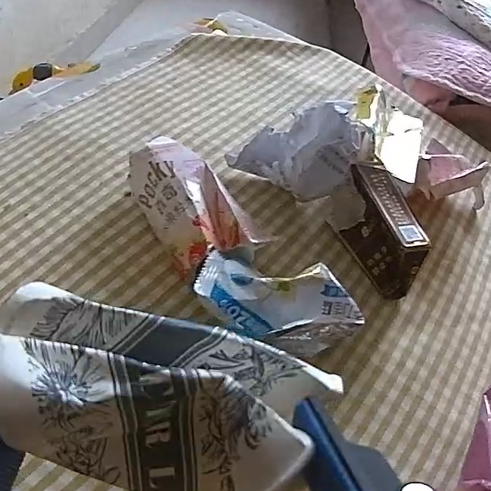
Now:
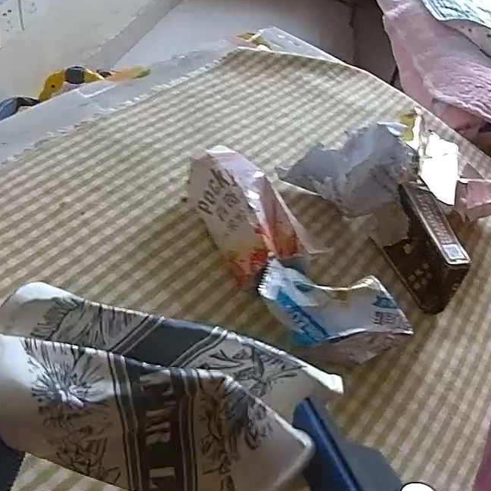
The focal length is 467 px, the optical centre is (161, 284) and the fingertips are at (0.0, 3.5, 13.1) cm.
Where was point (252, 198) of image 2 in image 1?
[191, 188]
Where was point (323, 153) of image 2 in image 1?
[270, 137]
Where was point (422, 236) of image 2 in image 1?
[378, 218]
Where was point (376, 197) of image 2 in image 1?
[327, 179]
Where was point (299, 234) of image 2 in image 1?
[242, 224]
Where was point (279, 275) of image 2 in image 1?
[216, 268]
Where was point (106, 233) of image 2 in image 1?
[48, 234]
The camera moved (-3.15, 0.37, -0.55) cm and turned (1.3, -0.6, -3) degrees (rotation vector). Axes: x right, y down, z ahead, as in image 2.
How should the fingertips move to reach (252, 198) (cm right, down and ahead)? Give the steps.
Match in image 1: (191, 188)
Lens distortion: small
Without the rotation = (191, 188) rotated by (-1.3, 0.6, 3) degrees = (200, 201)
Disparity in x = 200 - 252 = -52 px
Pixels from centre = 200 - 161 = 39 px
Depth = (focal length * move right - pixels from centre * move ahead) / disparity = (467 * (-3.15) - 39 * (-0.55)) / (-52) = (-1471.05 - (-21.45)) / (-52) = -1449.6 / (-52) = 27.9 cm
Right of the camera ~ 5.6 cm
Down from the camera ~ -5.3 cm
Offset = (right, down, depth) - fingertips = (5.6, -5.3, 27.9) - (0.0, 3.5, 13.1) = (5.6, -8.8, 14.8) cm
Would closing now pinch that exact spot? no
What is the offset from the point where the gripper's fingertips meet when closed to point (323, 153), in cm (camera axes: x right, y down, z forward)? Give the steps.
Match in image 1: (270, 137)
Lens distortion: too large to triangulate
Depth by eye ~ 30.1 cm
Right of the camera ~ 11.3 cm
Down from the camera ~ -9.1 cm
Offset = (right, down, depth) - fingertips = (11.3, -9.1, 30.1) - (0.0, 3.5, 13.1) = (11.3, -12.6, 17.0) cm
Would closing now pinch that exact spot? no
